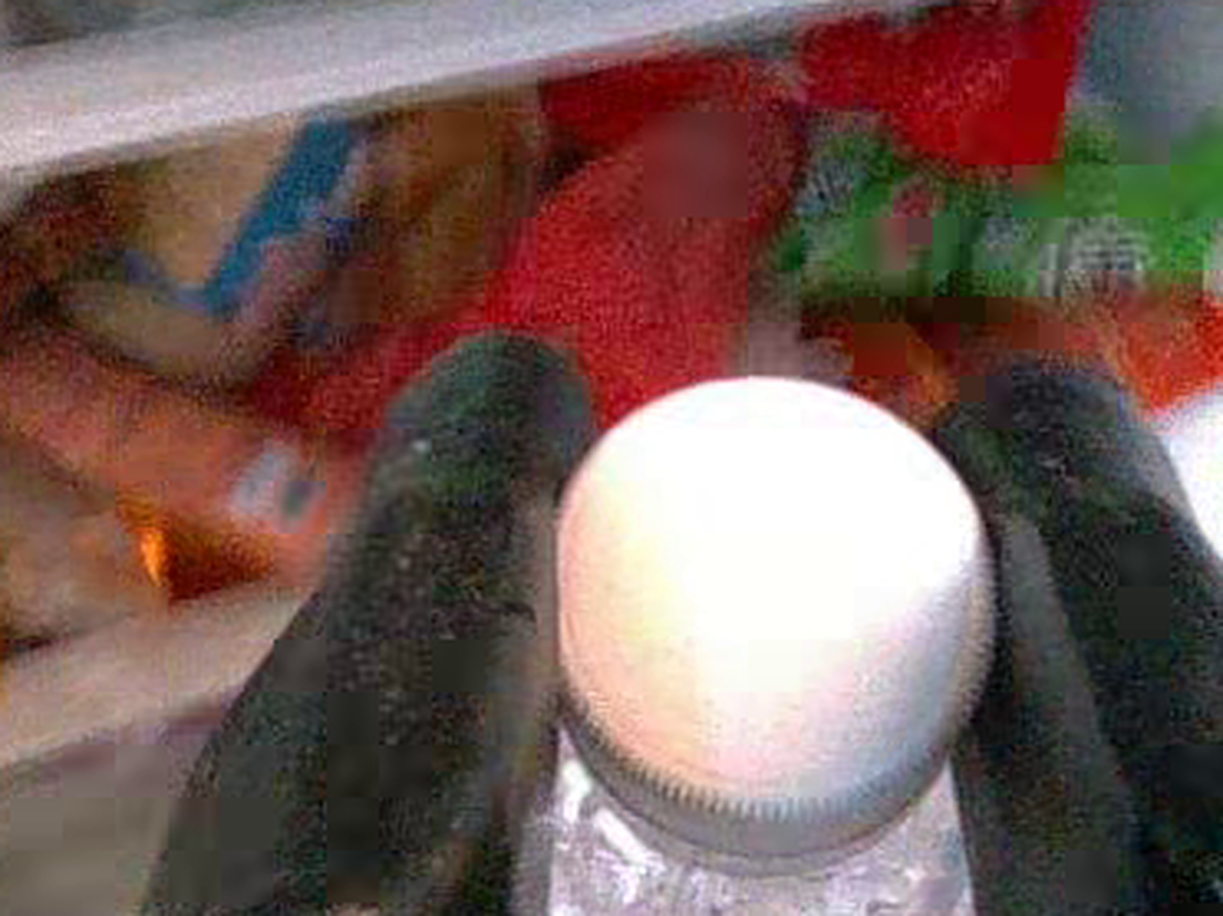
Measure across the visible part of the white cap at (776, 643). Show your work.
Physical size ≈ 2.9 cm
Edge pixels: (776, 380), (776, 855)
Size in the image = 855 − 380 = 475 px
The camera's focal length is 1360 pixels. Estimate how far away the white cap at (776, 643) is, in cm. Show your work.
Depth = focal length × physical size / size in the image = 1360 × 2.9 / 475 = 8.3 cm
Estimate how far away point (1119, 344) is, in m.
0.529
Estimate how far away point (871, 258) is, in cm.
47.3
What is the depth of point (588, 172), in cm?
44.9
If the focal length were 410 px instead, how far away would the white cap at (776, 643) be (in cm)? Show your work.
Depth = focal length × physical size / size in the image = 410 × 2.9 / 475 = 2.5 cm
